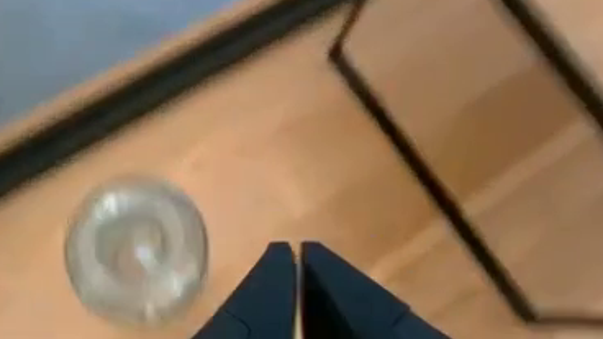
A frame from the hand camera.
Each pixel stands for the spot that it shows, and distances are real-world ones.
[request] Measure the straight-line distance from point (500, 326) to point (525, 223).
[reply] I'd say 6.5 centimetres.
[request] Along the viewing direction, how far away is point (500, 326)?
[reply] 32.0 centimetres.
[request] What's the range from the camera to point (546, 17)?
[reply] 20.0 centimetres or so.
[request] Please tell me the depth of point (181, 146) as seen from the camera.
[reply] 30.5 centimetres, roughly.
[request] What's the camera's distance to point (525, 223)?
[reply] Approximately 33.9 centimetres.
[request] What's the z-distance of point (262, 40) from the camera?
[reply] Approximately 32.0 centimetres.
